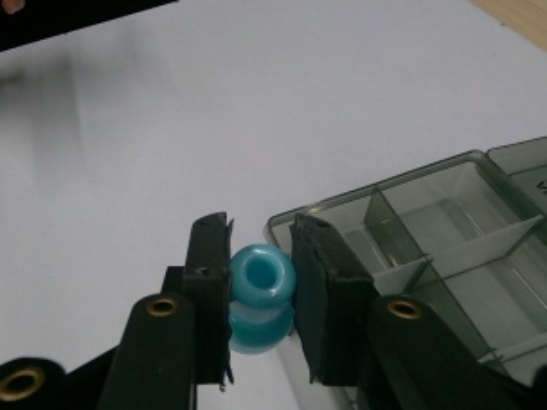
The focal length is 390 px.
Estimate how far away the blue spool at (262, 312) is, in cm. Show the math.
Actual span ≈ 2.7 cm
Opposite edges: (261, 352), (264, 246)
Span in pixels = √((264 − 261)² + (352 − 246)²) = 106 px
Depth = focal length × actual span ÷ span in pixels = 390 × 2.7 ÷ 106 = 9.9 cm
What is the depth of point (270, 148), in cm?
29.6
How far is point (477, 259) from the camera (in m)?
0.213
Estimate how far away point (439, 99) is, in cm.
30.1
